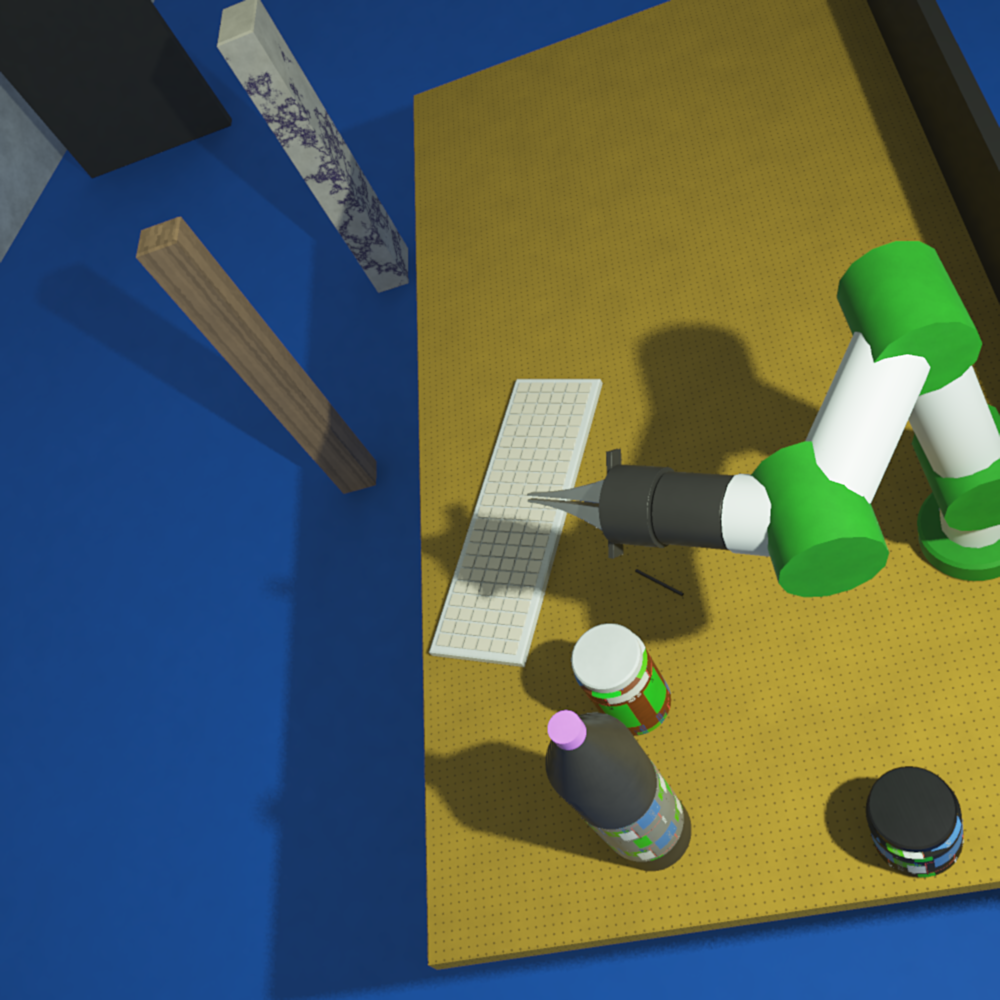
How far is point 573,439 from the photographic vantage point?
59.24 inches

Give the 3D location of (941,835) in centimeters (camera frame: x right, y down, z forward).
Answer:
(40.2, 30.6, 100.8)

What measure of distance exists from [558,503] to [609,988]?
1140 millimetres

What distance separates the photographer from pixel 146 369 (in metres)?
3.194

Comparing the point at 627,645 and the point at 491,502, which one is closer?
the point at 627,645

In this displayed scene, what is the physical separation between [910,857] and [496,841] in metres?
0.453

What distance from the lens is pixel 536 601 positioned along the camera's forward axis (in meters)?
1.392

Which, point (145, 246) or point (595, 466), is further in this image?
point (145, 246)

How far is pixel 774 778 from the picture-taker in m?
1.184

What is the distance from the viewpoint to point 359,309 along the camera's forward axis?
2998 millimetres

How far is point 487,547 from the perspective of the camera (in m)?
1.460

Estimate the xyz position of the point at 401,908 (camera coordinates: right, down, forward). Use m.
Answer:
(-0.183, 0.759, 2.055)

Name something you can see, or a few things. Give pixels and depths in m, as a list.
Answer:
- jar (915, 821): 1.022 m
- bottle (617, 789): 0.992 m

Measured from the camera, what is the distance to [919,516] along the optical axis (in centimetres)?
124.8

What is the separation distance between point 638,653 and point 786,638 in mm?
205

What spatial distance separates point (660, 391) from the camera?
1.517 meters

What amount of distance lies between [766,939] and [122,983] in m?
1.259
